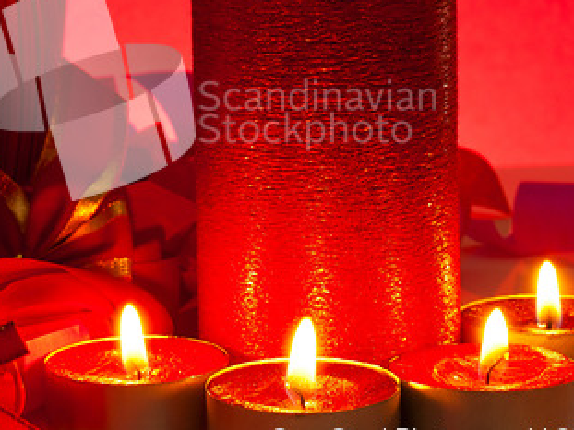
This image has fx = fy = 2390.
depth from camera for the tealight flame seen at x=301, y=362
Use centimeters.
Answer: 48.8 cm.
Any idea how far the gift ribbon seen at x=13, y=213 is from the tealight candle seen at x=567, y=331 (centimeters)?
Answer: 13.9 cm.
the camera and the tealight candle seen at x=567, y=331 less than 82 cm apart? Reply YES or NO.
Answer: YES.
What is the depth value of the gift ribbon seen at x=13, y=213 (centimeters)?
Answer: 58.0 cm.
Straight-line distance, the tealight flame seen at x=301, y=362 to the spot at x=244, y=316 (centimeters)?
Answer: 4.1 cm.
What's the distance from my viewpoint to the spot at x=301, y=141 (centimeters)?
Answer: 51.6 cm.
